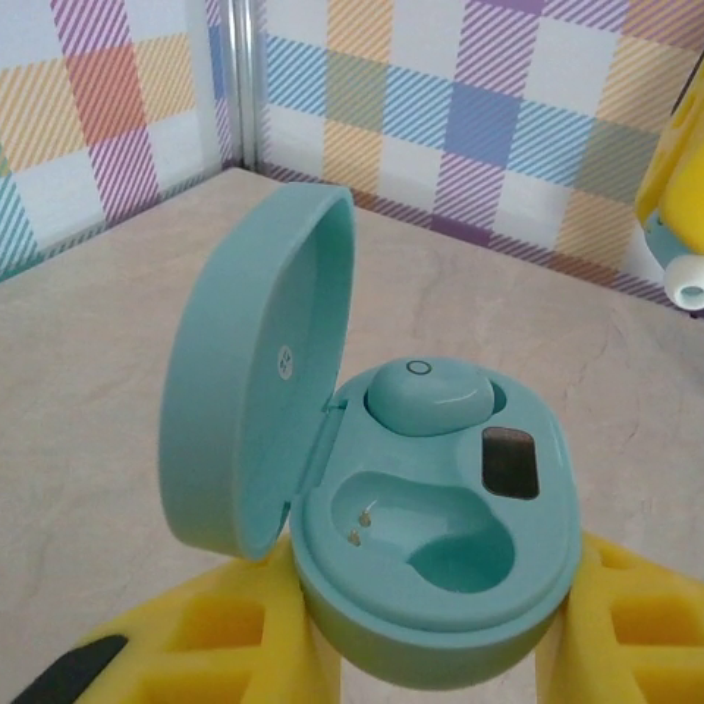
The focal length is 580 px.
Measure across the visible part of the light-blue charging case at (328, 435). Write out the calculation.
True size: about 5.6 cm
Edge pixels: (194, 290), (529, 652)
Apparent size = sqrt((529 - 194)^2 + (652 - 290)^2) = 493 px
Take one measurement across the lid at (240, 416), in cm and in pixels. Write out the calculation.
True size: about 4.8 cm
Edge pixels: (210, 548), (296, 184)
Apparent size = sqrt((296 - 210)^2 + (548 - 184)^2) = 374 px
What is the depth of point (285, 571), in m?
0.073
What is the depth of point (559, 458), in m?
0.088
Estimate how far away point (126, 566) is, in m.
0.349
